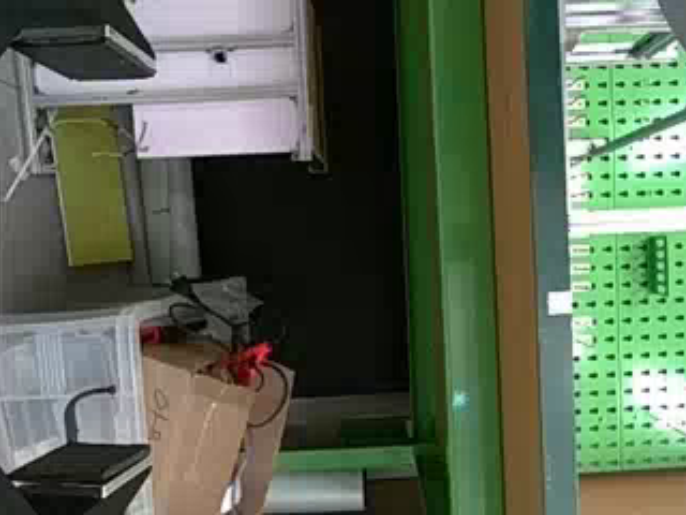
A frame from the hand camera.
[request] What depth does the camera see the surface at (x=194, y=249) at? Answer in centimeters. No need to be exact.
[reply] 128 centimetres.
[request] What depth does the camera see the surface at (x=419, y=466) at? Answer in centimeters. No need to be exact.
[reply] 107 centimetres.
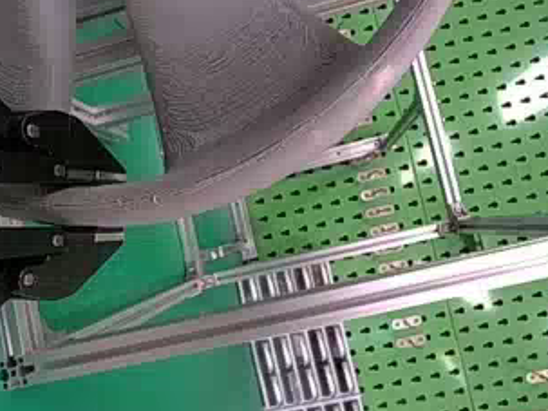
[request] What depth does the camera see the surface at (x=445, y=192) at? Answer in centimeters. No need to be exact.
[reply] 59 centimetres.
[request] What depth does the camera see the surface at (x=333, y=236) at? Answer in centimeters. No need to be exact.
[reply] 106 centimetres.
